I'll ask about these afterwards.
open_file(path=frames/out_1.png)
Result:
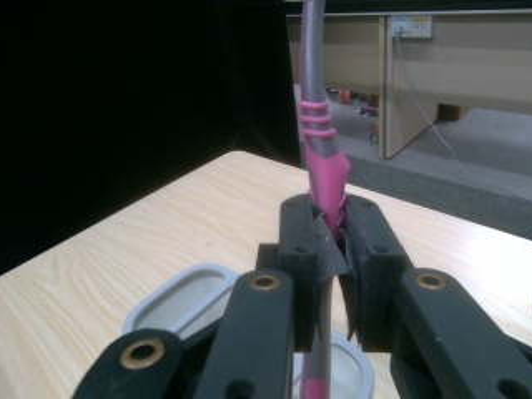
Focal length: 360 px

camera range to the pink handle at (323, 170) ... 96 millimeters
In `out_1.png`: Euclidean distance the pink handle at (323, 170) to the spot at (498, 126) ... 2173 millimeters
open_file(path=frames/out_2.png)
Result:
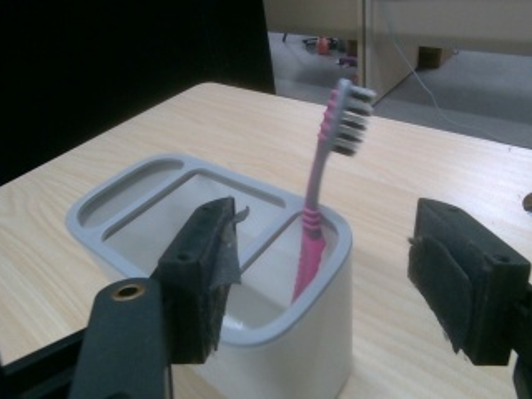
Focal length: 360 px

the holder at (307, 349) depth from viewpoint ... 146 millimeters
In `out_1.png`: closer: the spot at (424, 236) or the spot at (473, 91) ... the spot at (424, 236)
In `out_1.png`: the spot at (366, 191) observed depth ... 500 millimeters
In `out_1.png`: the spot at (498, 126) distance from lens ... 1845 millimeters
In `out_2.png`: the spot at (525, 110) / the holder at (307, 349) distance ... 1817 millimeters
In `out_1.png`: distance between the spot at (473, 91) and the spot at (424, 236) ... 1243 millimeters
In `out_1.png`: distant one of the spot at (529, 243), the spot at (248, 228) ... the spot at (248, 228)
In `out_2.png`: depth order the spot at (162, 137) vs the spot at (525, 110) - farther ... the spot at (525, 110)
